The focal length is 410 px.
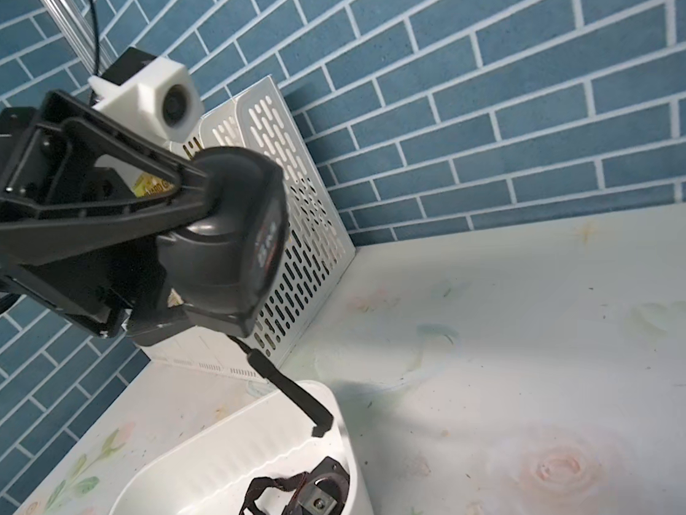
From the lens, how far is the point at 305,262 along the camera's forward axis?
1.920ft

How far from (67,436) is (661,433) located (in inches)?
32.77

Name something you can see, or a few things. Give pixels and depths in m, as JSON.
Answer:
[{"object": "dark tape measure", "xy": [242, 274], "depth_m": 0.159}]

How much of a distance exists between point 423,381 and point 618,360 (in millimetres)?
156

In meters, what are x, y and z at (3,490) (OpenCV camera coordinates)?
(-0.570, 0.361, 0.588)

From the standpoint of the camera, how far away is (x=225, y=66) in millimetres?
657

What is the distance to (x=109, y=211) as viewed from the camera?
0.499ft

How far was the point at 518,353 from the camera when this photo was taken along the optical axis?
0.398 metres

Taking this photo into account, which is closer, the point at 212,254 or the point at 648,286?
the point at 212,254

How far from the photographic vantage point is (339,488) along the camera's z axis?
31.5cm

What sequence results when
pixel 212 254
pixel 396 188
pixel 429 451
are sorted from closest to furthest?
pixel 212 254, pixel 429 451, pixel 396 188

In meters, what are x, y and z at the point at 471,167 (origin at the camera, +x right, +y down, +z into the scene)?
(0.159, -0.103, 0.575)

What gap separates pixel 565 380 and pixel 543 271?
141 mm

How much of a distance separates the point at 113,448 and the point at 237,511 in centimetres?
30.3

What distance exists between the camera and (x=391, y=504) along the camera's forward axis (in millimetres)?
325

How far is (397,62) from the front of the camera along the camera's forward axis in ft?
1.771

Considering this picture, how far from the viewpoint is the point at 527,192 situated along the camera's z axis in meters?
0.562

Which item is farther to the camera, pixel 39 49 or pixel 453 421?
pixel 39 49
